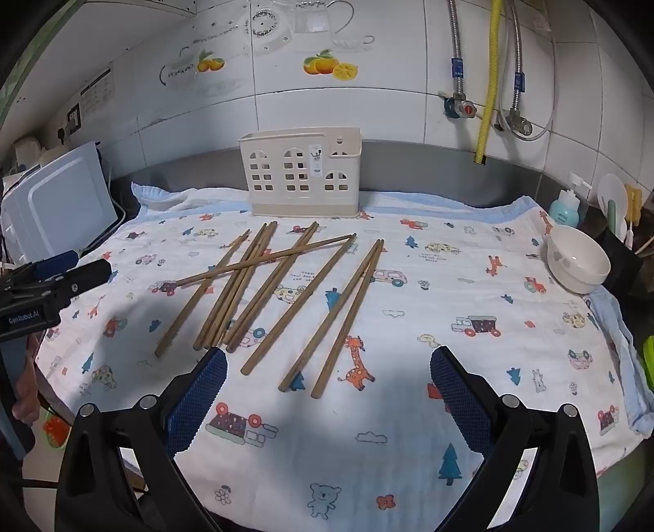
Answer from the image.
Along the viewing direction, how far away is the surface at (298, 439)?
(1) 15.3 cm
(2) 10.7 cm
(1)
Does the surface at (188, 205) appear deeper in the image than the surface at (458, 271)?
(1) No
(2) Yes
(2)
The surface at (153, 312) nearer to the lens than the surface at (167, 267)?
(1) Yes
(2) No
(1)
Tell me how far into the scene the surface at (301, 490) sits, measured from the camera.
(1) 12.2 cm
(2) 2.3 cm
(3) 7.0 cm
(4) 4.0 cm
(1)
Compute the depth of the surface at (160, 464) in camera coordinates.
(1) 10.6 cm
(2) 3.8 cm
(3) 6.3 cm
(2)
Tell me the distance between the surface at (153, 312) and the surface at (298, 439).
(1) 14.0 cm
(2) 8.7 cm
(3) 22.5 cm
(3)
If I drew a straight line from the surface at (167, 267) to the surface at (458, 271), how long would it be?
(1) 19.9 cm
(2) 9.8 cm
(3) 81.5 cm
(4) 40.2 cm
(4)
